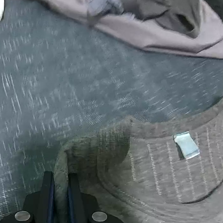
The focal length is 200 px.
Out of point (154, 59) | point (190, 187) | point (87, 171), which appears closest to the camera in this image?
point (87, 171)

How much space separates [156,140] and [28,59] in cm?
14.9

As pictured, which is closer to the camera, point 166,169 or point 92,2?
point 166,169

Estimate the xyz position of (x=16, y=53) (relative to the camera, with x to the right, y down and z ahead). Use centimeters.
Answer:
(-9.9, -6.5, 18.8)

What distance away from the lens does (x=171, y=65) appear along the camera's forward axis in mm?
245

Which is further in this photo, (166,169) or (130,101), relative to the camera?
(130,101)

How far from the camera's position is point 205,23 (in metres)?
0.288

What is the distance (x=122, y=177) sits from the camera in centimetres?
13.7

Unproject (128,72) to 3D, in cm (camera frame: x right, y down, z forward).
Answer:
(2.0, -4.3, 21.5)

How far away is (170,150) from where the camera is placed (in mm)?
163

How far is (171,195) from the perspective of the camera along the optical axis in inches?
5.70

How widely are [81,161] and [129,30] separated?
0.581 feet

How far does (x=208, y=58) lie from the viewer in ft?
0.937

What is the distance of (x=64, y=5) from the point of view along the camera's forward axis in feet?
0.728

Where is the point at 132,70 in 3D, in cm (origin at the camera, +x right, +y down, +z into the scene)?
(2.5, -4.6, 21.9)

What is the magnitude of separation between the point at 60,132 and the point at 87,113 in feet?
0.099

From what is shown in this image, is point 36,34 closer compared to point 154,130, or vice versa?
point 154,130

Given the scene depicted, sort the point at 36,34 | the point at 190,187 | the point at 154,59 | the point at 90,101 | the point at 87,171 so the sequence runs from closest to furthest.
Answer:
the point at 87,171, the point at 190,187, the point at 90,101, the point at 36,34, the point at 154,59

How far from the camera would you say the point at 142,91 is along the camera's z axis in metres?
0.207

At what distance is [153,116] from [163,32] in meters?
0.120

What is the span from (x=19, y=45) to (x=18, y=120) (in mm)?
96

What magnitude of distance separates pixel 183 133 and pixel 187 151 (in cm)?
1.7

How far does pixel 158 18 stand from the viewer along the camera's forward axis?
263mm
